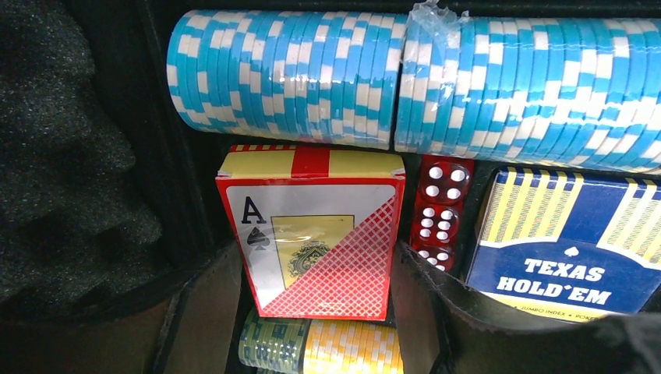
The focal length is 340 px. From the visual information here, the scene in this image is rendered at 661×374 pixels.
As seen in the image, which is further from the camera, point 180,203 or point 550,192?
point 180,203

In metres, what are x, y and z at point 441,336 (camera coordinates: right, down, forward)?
(0.025, 0.034, 0.078)

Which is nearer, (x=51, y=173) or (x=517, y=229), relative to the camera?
(x=51, y=173)

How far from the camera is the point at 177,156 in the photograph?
124 millimetres

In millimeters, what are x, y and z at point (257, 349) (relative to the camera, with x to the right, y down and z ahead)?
(-41, 84, 175)

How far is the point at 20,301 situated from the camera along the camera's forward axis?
98 millimetres

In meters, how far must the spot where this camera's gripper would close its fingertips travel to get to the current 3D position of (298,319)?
0.054

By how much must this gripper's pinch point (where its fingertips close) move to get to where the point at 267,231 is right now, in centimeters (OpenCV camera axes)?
(-1.8, -0.8, -1.9)

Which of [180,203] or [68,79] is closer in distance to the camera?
[68,79]

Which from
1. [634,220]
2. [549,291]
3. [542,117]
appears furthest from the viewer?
[549,291]

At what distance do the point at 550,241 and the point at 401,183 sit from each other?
61mm

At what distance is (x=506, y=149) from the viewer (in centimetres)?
9.0

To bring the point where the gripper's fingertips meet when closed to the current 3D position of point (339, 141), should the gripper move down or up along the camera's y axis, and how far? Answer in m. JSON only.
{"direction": "up", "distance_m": 0.039}

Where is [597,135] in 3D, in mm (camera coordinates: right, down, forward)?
(64, -13, 81)

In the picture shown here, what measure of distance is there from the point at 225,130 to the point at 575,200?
0.390ft

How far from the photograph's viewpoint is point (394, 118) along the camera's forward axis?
0.094 m

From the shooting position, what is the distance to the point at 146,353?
6.8 centimetres

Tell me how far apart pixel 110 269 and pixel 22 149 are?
0.051 meters

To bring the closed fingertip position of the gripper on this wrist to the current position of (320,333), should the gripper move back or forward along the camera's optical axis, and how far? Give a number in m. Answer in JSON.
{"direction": "forward", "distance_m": 0.024}

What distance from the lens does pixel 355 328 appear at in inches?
6.77

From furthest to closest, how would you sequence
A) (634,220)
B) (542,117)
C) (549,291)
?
(549,291), (634,220), (542,117)

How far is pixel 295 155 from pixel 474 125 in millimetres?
60

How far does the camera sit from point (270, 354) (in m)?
0.174

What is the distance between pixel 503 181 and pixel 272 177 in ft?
0.258

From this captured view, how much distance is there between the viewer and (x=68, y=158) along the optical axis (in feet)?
0.346

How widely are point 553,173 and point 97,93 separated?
154 millimetres

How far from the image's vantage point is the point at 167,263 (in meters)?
0.152
